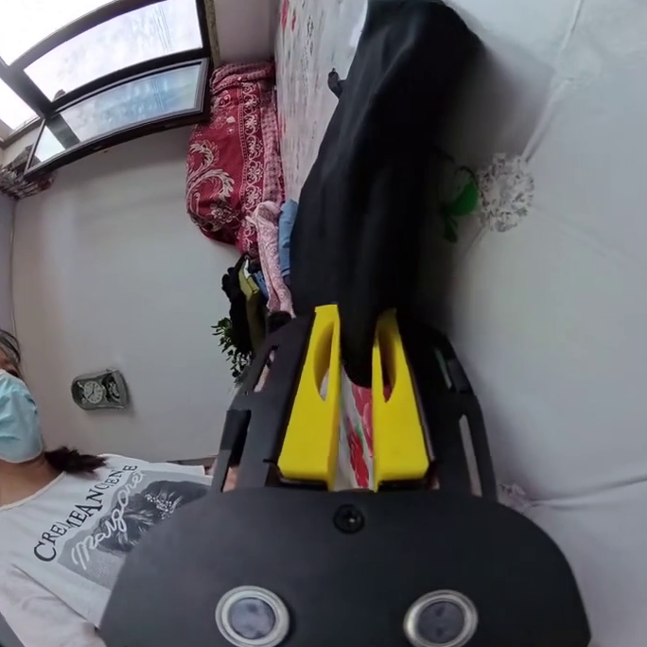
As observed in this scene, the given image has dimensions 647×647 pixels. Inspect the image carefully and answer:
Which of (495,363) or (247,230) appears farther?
(247,230)

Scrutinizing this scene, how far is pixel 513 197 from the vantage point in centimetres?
8.8

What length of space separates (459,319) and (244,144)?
148.8 centimetres

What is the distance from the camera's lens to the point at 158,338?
1.62 m

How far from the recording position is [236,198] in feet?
4.09

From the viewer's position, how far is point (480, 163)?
0.10 m

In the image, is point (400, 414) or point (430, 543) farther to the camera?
point (400, 414)

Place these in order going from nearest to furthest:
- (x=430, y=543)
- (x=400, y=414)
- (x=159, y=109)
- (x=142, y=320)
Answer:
1. (x=430, y=543)
2. (x=400, y=414)
3. (x=159, y=109)
4. (x=142, y=320)

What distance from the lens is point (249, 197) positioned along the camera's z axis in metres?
1.23

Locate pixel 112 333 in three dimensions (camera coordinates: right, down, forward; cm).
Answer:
(-148.3, 8.2, 153.8)

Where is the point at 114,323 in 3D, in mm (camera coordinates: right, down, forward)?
(-1456, 16, 1541)

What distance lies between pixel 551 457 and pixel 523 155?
12.5cm

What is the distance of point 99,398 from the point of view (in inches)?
59.07

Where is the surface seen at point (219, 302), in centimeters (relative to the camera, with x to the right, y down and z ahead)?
(-69.1, -13.8, 170.5)

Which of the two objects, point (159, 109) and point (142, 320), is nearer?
point (159, 109)

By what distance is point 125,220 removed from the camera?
151.4 centimetres

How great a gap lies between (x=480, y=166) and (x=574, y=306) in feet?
0.25

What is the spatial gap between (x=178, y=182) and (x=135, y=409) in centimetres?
163.6

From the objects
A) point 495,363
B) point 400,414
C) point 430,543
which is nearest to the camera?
point 430,543

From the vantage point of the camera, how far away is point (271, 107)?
1.18 meters

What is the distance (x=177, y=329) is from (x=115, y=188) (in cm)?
117.4

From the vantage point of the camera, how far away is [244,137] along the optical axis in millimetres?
1172

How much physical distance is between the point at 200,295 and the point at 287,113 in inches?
49.42
